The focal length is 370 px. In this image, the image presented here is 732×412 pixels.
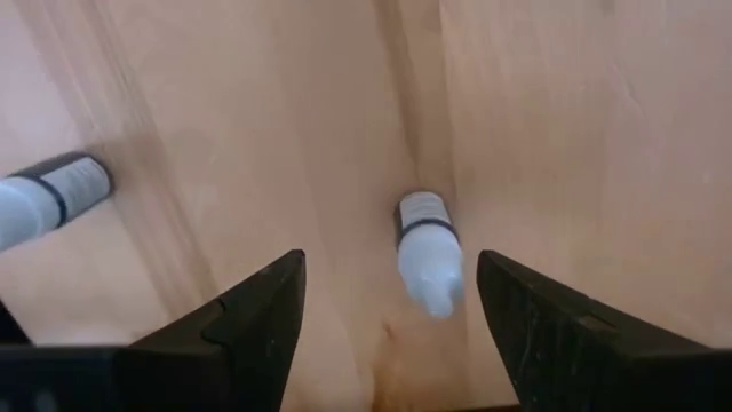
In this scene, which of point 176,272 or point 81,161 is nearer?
point 81,161

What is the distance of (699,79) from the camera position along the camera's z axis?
0.106m

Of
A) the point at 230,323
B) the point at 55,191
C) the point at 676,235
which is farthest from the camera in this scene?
the point at 676,235

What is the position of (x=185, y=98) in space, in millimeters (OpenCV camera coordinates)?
(-55, -33, 113)

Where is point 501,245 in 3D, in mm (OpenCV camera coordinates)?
(49, 14, 131)

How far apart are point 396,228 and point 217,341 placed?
0.251ft

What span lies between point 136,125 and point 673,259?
0.188 meters

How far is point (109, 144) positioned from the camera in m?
0.121

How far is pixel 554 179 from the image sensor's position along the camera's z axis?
0.393 ft

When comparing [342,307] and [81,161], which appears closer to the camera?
[81,161]

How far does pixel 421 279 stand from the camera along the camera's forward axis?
0.091m

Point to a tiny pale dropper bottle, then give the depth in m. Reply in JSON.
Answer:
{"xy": [427, 248], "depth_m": 0.096}

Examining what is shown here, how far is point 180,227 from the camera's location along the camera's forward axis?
13.3 centimetres

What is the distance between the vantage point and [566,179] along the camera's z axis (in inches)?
4.71

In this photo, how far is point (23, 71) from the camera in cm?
11.2

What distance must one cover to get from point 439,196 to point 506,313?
1.84 inches

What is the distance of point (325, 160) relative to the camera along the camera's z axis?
0.395ft

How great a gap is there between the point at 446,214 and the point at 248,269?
76mm
